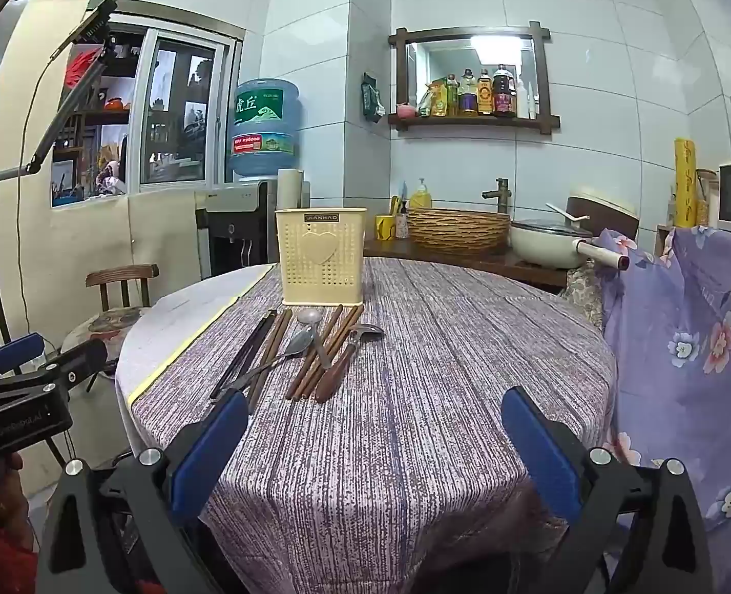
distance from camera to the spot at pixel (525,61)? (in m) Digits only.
0.957
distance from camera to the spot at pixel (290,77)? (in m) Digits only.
1.091
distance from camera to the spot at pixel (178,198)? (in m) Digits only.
1.004
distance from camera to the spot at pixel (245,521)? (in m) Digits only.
0.170
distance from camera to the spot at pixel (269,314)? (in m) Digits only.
0.449
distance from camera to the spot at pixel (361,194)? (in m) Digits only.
1.236
